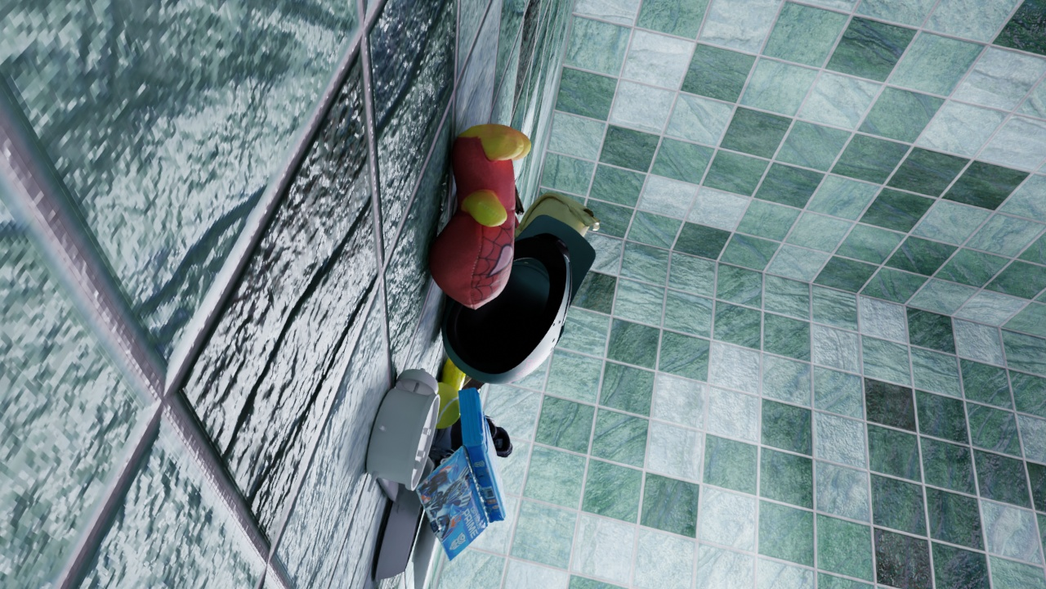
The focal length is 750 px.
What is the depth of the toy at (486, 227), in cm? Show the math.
Edges: (499, 124), (463, 305)
Real span ≈ 21.6 cm
Span in the image = √((499 − 463)² + (305 − 124)²) = 185 px
Distance = focal length × real span / span in the image = 750 × 21.6 / 185 = 87.6 cm
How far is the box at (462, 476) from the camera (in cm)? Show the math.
Edges: (474, 389), (451, 559)
Real span ≈ 24.5 cm
Span in the image = √((474 − 451)² + (559 − 389)²) = 172 px
Distance = focal length × real span / span in the image = 750 × 24.5 / 172 = 106.8 cm
